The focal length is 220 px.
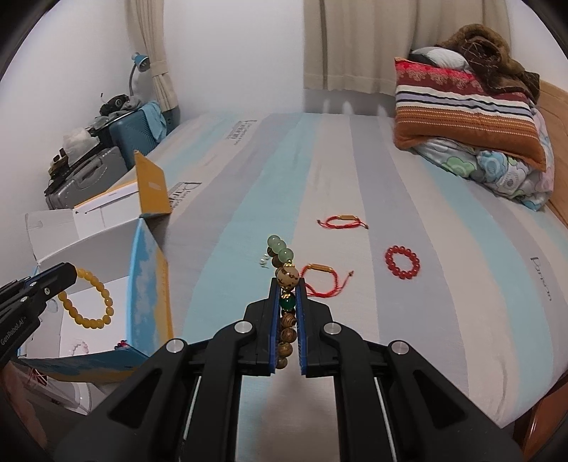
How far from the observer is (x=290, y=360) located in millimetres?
249

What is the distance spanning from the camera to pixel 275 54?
0.87 m

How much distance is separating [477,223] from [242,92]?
124.5 centimetres

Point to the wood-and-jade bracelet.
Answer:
(284, 281)

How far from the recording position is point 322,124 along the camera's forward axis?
0.94 metres

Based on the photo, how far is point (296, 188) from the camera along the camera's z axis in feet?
1.86

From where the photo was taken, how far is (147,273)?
0.876ft

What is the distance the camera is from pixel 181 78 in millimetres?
961

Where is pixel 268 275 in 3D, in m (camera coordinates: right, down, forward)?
(-0.035, 0.073, 0.353)

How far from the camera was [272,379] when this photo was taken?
0.23m

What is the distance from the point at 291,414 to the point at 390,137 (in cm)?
100.8

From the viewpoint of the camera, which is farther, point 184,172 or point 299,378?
point 184,172

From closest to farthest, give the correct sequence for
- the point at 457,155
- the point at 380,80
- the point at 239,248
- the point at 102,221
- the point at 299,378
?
the point at 299,378 → the point at 239,248 → the point at 102,221 → the point at 457,155 → the point at 380,80

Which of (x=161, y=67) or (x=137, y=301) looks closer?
(x=137, y=301)

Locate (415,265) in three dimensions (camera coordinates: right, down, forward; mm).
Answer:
(227, 62, 346)

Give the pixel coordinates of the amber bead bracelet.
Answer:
[87,300]

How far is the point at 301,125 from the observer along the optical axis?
947 millimetres

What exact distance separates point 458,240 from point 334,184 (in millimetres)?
354

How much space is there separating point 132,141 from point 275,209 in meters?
0.94
